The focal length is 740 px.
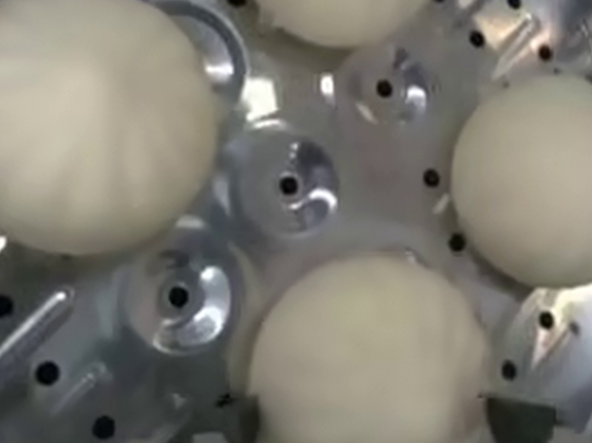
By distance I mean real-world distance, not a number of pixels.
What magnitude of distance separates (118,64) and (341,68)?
9.4cm

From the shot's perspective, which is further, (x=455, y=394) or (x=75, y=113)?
(x=455, y=394)

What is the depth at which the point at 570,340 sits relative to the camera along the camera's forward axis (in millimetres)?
259

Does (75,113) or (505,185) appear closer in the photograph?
(75,113)

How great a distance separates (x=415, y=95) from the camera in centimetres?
26.2

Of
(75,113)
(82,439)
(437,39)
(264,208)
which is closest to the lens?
(75,113)

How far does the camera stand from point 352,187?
251mm

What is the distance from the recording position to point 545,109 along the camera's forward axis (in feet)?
0.765

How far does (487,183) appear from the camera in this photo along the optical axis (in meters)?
0.234

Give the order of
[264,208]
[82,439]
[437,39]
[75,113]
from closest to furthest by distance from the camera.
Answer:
[75,113]
[82,439]
[264,208]
[437,39]

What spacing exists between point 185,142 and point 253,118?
0.055m

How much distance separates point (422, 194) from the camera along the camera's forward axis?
0.842 ft

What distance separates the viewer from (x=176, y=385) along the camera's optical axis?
22.6 centimetres

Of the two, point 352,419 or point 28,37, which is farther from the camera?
point 352,419

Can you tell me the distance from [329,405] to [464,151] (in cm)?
9.4

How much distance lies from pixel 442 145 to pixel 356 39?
0.050 m

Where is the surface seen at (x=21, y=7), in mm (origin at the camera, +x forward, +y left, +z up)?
(190, 68, 53)

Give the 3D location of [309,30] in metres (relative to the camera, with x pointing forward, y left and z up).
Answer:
(0.238, -0.005, 0.060)

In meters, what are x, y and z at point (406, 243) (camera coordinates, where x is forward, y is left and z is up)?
(0.252, -0.038, -0.008)

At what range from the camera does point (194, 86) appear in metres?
0.200

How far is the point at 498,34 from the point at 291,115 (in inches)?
3.43

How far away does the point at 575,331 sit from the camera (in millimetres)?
260

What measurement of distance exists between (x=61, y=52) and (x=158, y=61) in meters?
0.023
